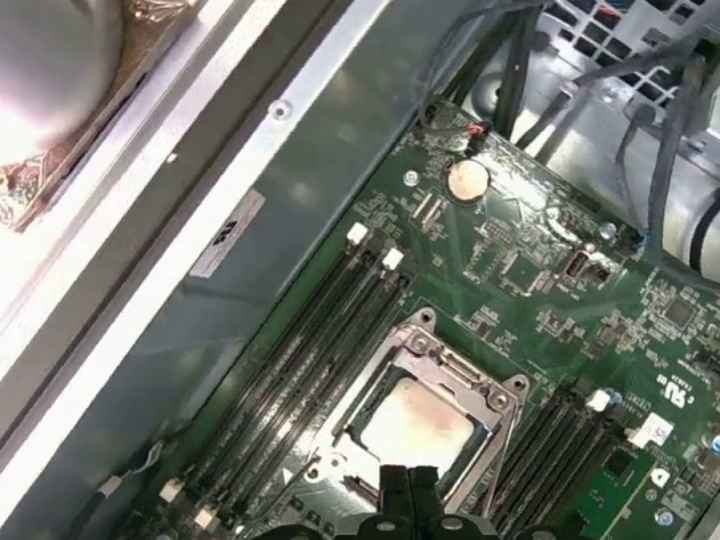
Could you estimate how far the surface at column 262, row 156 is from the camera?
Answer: About 11.6cm.
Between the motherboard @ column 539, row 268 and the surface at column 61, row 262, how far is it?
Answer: It's about 25.7cm.
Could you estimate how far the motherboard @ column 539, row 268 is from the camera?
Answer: Approximately 25.8cm.
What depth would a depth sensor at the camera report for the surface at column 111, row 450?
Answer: Estimated at 19.2cm.
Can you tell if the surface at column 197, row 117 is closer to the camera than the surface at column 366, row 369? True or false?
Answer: True
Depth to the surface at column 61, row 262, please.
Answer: It's roughly 29.7cm from the lens.
